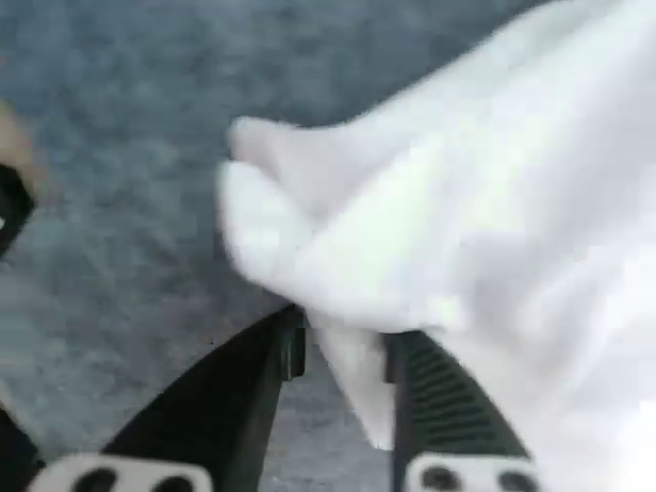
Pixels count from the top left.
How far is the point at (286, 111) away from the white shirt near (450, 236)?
About 4.4 cm.
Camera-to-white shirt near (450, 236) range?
About 10.1 cm.
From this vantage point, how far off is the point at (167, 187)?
About 10.0 cm.
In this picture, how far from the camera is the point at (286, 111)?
About 8.8 cm.
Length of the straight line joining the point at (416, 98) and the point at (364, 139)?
About 1.2 cm.
